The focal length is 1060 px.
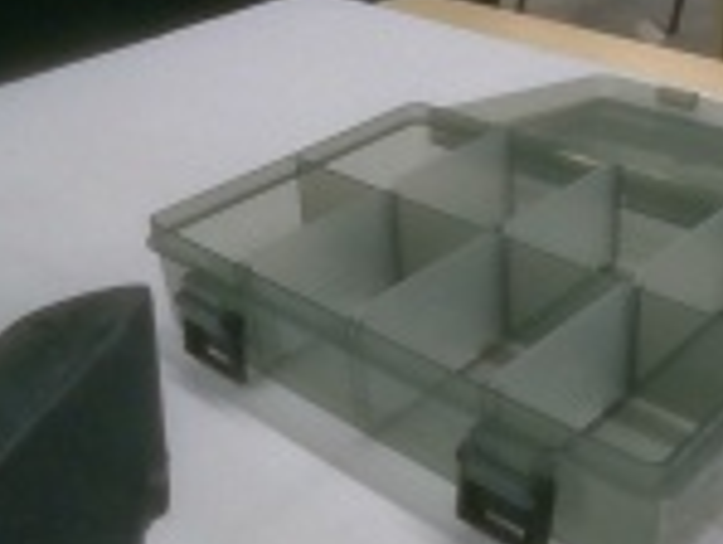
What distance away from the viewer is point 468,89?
542 mm

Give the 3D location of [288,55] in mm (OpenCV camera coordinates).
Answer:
(-39, -121, 597)

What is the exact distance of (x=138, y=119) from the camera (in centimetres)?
53.4

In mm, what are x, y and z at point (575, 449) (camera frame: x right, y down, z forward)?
(48, 40, 233)

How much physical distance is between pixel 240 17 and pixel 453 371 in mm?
448

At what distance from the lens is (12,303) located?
394 millimetres

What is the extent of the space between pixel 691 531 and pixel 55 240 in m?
0.281

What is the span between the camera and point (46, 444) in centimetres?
7.6

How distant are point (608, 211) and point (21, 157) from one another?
0.920ft

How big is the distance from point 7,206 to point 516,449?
0.957 feet

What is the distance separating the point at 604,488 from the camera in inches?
9.27

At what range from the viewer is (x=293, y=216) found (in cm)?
38.4

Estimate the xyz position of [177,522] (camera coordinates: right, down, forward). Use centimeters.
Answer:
(-4.8, 6.6, 28.4)

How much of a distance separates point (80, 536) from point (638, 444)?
0.764 ft

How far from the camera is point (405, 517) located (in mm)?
277

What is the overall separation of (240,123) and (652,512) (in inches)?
13.30

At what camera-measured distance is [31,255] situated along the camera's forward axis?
424 millimetres

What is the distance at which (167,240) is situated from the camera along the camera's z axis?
1.111 ft
